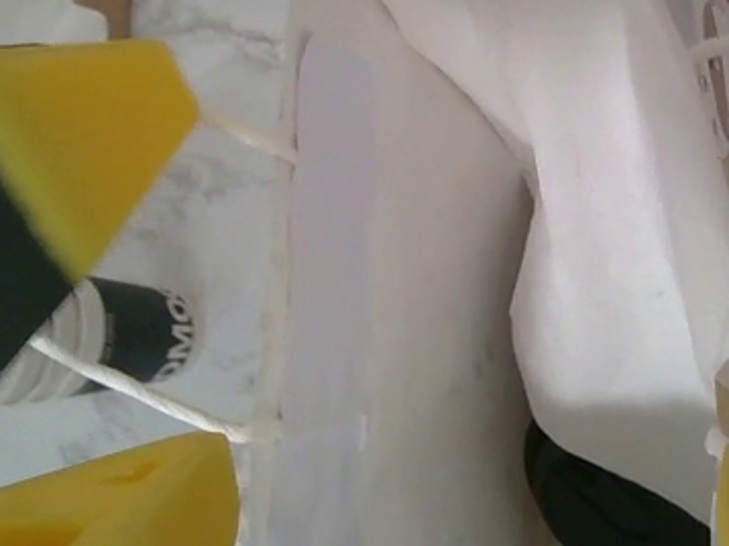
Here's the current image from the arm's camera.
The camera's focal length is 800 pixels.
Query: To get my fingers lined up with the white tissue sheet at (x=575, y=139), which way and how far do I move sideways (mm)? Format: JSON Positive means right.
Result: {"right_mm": 26}
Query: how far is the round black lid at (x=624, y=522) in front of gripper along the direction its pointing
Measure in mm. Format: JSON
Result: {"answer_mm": 141}
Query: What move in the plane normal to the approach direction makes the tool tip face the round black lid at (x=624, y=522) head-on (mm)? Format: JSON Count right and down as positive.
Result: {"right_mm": 53, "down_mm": 168}
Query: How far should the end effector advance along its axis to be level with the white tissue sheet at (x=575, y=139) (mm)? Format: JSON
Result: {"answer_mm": 133}
